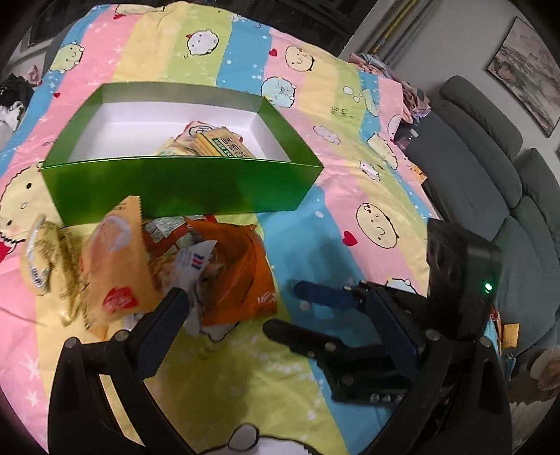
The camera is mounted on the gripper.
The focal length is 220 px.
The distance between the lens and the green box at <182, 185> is 16.1 cm.
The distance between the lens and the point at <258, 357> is 15.0 cm.
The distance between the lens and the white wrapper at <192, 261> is 14.0 cm.
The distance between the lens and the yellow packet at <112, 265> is 9.3 cm.
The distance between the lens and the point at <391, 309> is 8.2 cm.
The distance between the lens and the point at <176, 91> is 23.8 cm.
